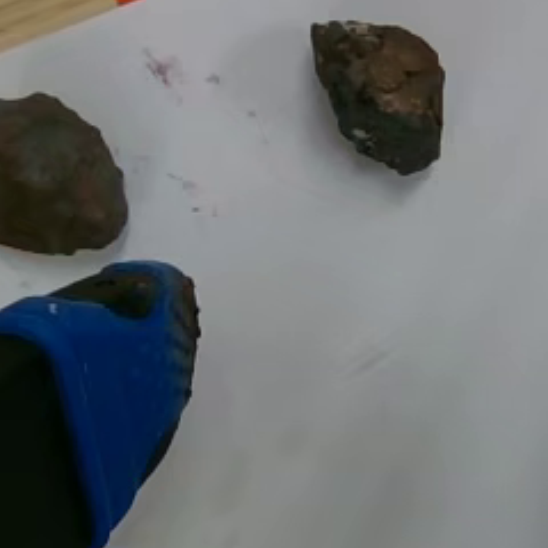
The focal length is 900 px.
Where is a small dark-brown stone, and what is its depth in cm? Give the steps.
Position in the image: (33, 176)
Edge pixels: (20, 98), (46, 251)
Size in pixels = sqrt((46 - 20)**2 + (251 - 98)**2) = 155 px
True size ~ 2.5 cm
Depth = focal length * true size / size in pixels = 900 * 2.5 / 155 = 14.5 cm
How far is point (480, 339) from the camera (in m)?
0.175
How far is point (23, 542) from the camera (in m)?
0.091
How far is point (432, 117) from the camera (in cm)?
14.7
